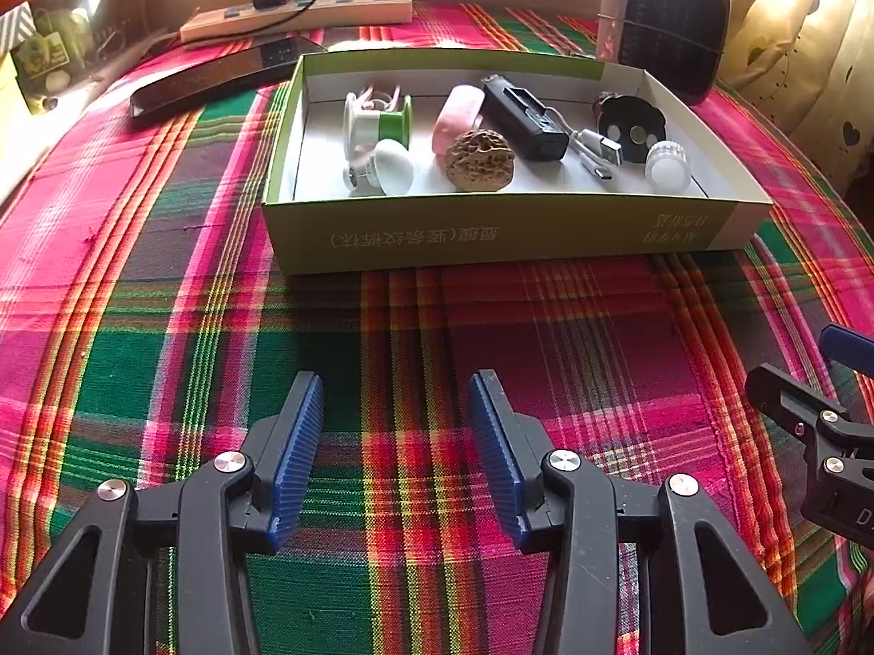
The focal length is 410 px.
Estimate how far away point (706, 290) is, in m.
0.152
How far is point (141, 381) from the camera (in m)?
0.126
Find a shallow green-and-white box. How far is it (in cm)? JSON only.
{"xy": [556, 211], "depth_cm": 13.8}
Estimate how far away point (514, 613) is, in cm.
8.2
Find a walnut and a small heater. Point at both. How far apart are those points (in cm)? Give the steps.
Walnut: pixel (478, 163), depth: about 16.7 cm
Small heater: pixel (663, 13), depth: about 22.2 cm
Offset in the image plane: about 23.9 cm
Depth offset = 22.2 - 16.7 = 5.5 cm
Distance = sqrt(offset in the image plane^2 + depth offset^2) = sqrt(23.9^2 + 5.5^2) = 24.5 cm
